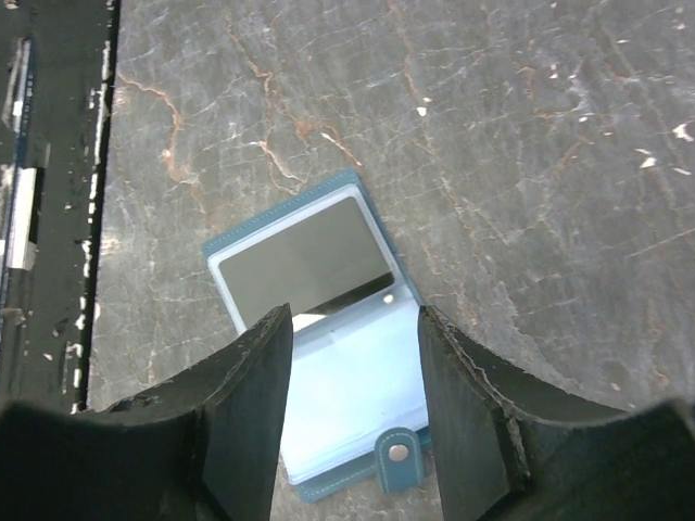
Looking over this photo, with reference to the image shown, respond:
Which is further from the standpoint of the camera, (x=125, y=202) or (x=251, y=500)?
(x=125, y=202)

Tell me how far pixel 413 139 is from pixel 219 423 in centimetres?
23.7

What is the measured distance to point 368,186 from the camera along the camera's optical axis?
0.912 ft

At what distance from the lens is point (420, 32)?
29.1cm

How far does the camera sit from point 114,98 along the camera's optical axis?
0.324 meters

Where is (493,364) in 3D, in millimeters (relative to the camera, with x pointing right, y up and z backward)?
(30, -21, -94)

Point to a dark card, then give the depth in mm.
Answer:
[305,261], 257 mm

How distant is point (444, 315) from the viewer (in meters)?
0.256

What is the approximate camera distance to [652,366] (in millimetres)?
232

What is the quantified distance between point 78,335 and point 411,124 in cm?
24.3

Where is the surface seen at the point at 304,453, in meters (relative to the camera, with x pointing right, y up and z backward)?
(-0.021, -0.096, -0.234)

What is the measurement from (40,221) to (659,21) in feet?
1.323

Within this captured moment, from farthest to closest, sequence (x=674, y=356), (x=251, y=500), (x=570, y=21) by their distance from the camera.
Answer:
(x=570, y=21) > (x=674, y=356) > (x=251, y=500)

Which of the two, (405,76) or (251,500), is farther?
(405,76)

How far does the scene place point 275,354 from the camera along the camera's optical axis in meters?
0.114

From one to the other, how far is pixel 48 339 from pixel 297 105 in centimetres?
21.5

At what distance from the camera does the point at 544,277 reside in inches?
9.83

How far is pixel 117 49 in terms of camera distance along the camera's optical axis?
0.332 m
